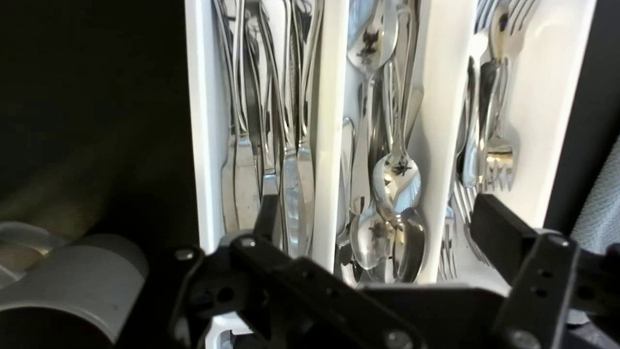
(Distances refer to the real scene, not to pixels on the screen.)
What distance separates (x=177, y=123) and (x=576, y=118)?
0.359 meters

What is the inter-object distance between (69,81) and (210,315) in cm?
22.1

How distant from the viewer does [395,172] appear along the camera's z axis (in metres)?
0.293

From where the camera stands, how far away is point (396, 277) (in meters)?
0.312

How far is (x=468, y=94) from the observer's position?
11.83 inches

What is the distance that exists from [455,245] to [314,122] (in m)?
0.186

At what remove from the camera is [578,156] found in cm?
35.1

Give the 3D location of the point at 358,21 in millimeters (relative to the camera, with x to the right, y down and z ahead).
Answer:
(34, -112, 258)

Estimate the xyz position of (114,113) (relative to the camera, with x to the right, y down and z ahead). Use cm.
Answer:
(-14.4, -4.5, 25.9)

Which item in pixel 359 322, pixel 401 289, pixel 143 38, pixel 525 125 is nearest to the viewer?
pixel 359 322

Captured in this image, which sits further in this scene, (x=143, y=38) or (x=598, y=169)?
(x=598, y=169)

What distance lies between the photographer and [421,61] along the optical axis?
28.4 centimetres

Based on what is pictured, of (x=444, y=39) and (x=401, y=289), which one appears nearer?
(x=401, y=289)

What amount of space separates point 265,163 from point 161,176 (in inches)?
3.25

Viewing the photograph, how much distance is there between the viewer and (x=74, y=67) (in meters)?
0.247

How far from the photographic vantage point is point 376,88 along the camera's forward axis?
27.9 cm

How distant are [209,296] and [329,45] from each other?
0.638 ft

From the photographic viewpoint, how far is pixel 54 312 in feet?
0.628

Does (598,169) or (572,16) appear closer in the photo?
(572,16)

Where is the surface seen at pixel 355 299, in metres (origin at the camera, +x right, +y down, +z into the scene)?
(0.010, 0.029, 0.082)

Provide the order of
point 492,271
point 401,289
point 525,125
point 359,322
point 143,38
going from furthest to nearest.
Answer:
point 492,271 → point 525,125 → point 143,38 → point 401,289 → point 359,322

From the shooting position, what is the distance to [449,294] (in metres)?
0.094

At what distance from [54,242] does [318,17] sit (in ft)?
0.779
